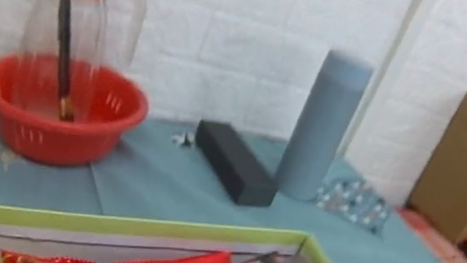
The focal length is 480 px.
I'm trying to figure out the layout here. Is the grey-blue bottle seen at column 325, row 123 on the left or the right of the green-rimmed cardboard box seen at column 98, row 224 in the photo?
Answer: Right.
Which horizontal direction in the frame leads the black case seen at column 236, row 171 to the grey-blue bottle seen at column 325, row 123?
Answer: Right.
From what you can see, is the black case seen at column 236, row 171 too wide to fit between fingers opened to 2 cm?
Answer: Yep.
